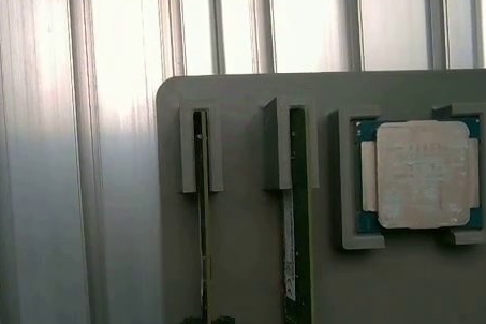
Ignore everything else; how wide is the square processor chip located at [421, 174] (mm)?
39 millimeters
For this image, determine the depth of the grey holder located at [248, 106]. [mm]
180 millimeters
